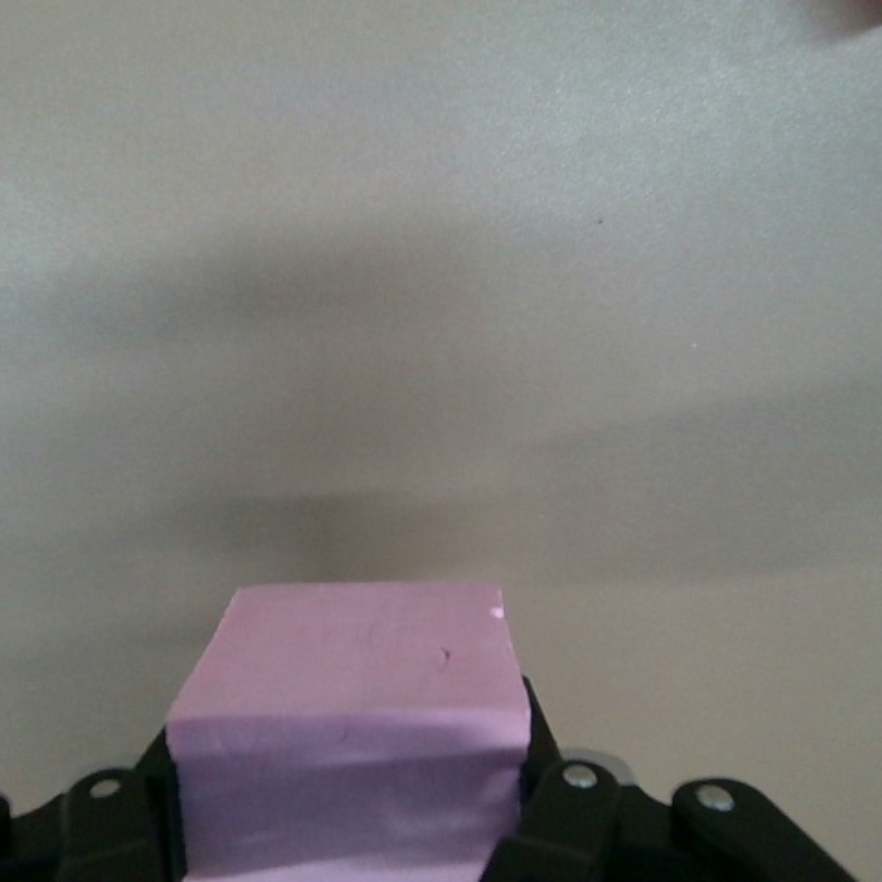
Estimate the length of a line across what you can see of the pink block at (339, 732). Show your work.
Real span ≈ 6.2 cm
Endpoints: (168, 732), (528, 732)
Span in pixels = 528 − 168 = 360 px
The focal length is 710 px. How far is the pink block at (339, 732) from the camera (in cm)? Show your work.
Distance = focal length × real span / span in pixels = 710 × 6.2 / 360 = 12.2 cm
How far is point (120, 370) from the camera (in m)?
0.271
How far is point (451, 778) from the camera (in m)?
0.123
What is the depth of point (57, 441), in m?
0.283
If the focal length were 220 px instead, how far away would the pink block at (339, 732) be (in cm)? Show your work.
Distance = focal length × real span / span in pixels = 220 × 6.2 / 360 = 3.8 cm
